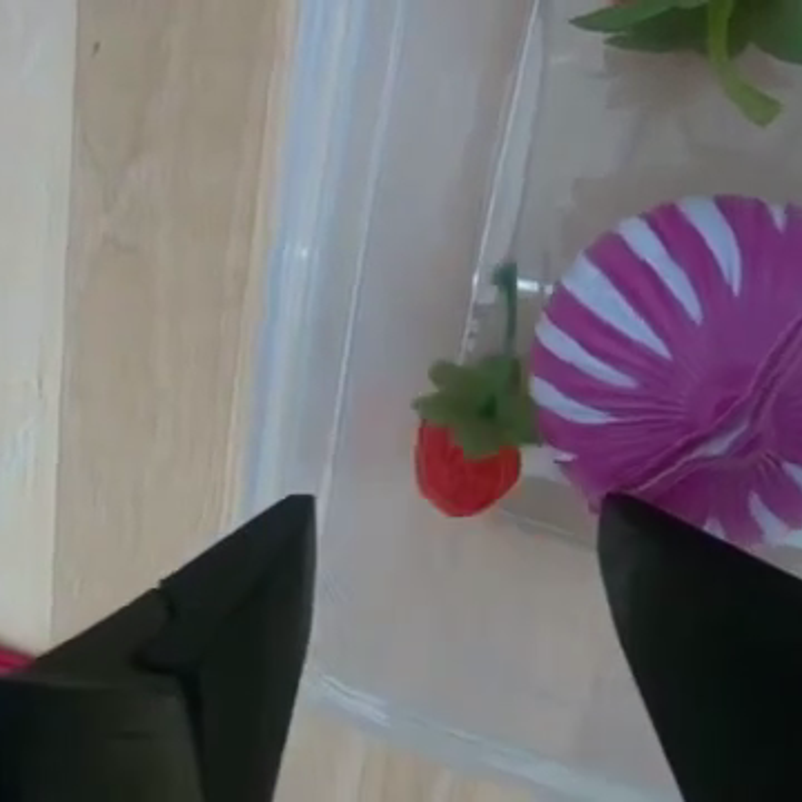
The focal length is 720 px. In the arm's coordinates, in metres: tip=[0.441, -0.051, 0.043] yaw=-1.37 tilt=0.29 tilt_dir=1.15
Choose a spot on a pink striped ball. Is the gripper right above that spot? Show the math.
Pink striped ball: pixel (716, 368)
Going straight down, the gripper lands at: (493, 469)
Offset right in the image ≈ 0.034 m
Offset up in the image ≈ 0.026 m
Image right, in the arm's axes = (cos(yaw), sin(yaw)) = (cos(-1.37), sin(-1.37)) = (0.199, -0.980)
Image up, in the arm's axes = (-sin(yaw), cos(yaw)) = (0.980, 0.199)
Move = offset right × image right + offset up × image up = 0.034 × (0.199, -0.980) + 0.026 × (0.980, 0.199) = (0.032, -0.028) m
Target = tip + move = (0.441, -0.051) + (0.032, -0.028) = (0.473, -0.079) m
Length of the move = √(0.032² + (-0.028)²) = 0.043 m
Lined up (within 0.02 m)? 0.043 ≥ 0.02, so no
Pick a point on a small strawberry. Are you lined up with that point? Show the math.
Small strawberry: pixel (464, 457)
Going straight down, the gripper lands at: (493, 469)
Offset right in the image ≈ -0.006 m
Offset up in the image ≈ 0.002 m
Image right, in the arm's axes = (cos(yaw), sin(yaw)) = (cos(-1.37), sin(-1.37)) = (0.199, -0.980)
Image up, in the arm's axes = (-sin(yaw), cos(yaw)) = (0.980, 0.199)
Move = offset right × image right + offset up × image up = -0.006 × (0.199, -0.980) + 0.002 × (0.980, 0.199) = (0.001, 0.006) m
Target = tip + move = (0.441, -0.051) + (0.001, 0.006) = (0.442, -0.045) m
Length of the move = √(0.001² + 0.006²) = 0.006 m
Lined up (within 0.02 m)? 0.006 < 0.02, so yes
